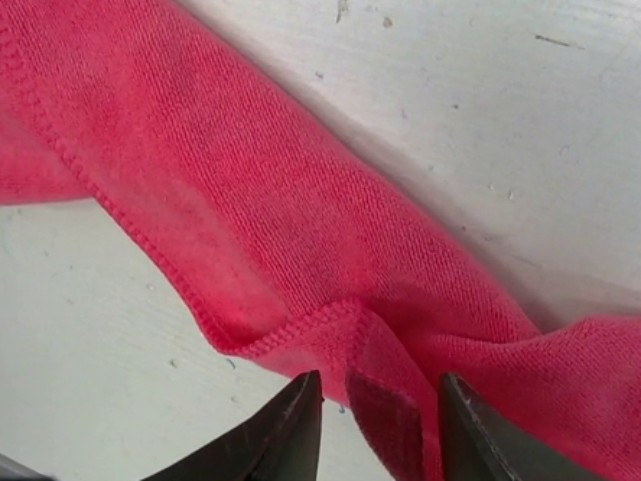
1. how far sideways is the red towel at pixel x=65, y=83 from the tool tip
left 9.8 centimeters
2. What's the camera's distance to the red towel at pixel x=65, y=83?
17.6 centimeters
